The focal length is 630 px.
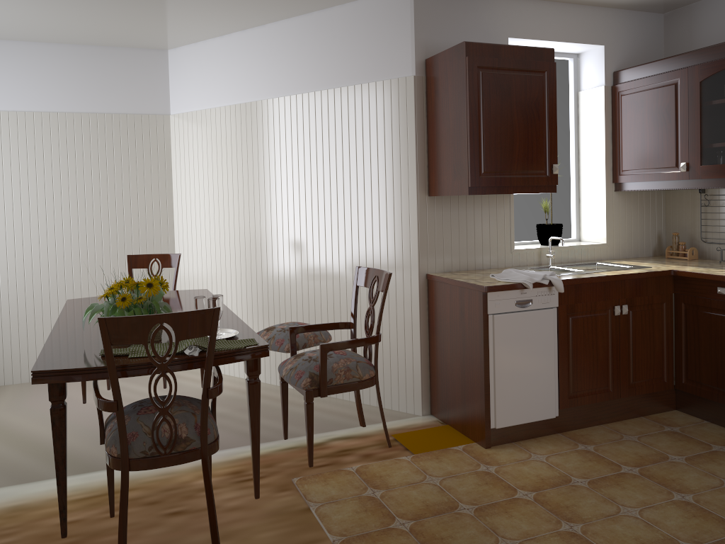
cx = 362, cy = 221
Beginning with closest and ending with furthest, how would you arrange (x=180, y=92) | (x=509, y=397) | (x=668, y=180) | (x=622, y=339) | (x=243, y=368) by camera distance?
(x=509, y=397) < (x=622, y=339) < (x=668, y=180) < (x=243, y=368) < (x=180, y=92)

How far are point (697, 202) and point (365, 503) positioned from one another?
2894mm

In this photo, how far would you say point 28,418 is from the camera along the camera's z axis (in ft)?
12.3

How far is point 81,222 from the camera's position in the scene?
4.63 m

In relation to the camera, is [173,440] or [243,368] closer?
[173,440]

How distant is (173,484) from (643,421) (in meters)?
2.45

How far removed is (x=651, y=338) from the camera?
137 inches

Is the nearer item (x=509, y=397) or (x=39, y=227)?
(x=509, y=397)

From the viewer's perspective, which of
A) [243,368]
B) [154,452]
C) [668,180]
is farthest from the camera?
[243,368]

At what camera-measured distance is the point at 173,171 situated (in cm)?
485

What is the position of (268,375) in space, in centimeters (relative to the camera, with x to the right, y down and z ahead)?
(-65, 106, 433)

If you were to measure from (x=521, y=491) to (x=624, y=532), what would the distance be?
444mm

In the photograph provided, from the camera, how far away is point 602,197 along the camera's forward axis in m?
4.09

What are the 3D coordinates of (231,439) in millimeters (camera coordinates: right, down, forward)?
(-699, 1157, 3330)

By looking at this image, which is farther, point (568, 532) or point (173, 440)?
point (568, 532)

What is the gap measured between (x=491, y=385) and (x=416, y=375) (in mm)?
619

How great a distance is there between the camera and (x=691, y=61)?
11.5 feet

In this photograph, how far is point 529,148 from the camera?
10.8 ft

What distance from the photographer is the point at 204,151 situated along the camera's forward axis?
4.62 meters

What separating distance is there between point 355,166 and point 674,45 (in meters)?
2.29

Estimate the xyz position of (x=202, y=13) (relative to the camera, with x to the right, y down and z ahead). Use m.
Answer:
(-1.00, -1.31, 3.93)

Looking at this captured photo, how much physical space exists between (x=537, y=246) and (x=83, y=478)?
285cm

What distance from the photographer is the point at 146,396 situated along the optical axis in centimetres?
413
